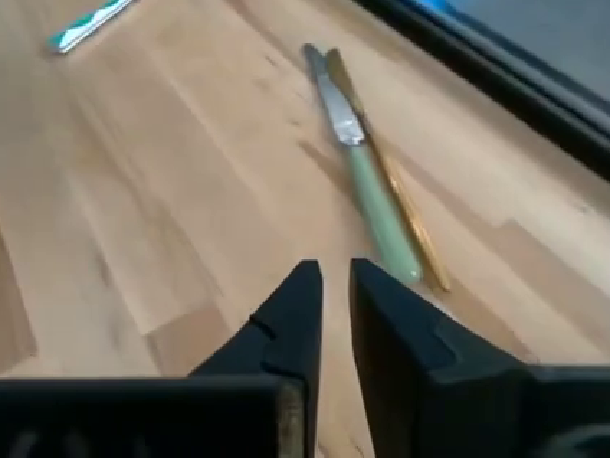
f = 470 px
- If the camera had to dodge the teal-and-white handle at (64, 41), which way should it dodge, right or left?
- right
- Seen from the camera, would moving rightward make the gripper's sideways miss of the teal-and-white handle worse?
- yes
